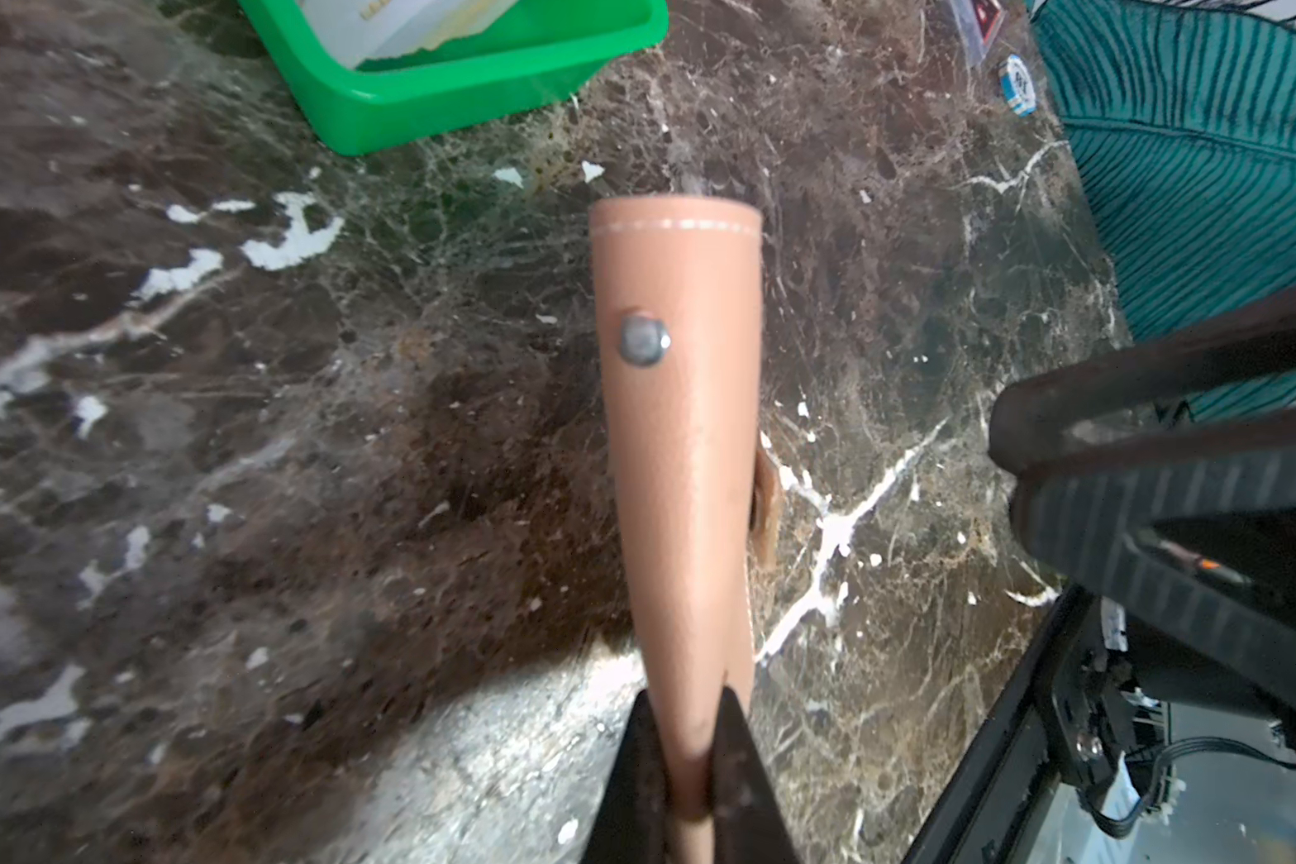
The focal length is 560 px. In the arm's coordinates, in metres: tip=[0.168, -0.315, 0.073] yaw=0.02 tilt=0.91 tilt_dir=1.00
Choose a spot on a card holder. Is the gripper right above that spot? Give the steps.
Card holder: pixel (680, 436)
Where the gripper would land: (537, 666)
Gap right in the picture ≈ -0.020 m (as if seen from straight overhead; perspective puts the point's pixel right of the landing spot)
Gap up in the picture ≈ 0.039 m
Picture right, in the arm's axes = (cos(yaw), sin(yaw)) = (cos(0.02), sin(0.02)) = (1.000, 0.020)
Picture up, in the arm's axes = (-sin(yaw), cos(yaw)) = (-0.020, 1.000)
Move = gap right · picture right + gap up · picture up = -0.020 · (1.000, 0.020) + 0.039 · (-0.020, 1.000) = (-0.021, 0.039) m
Goal = tip + move = (0.168, -0.315) + (-0.021, 0.039) = (0.147, -0.276) m
Length of the move = √((-0.021)² + 0.039²) = 0.044 m
Lined up (within 0.02 m)? 0.044 ≥ 0.02, so no
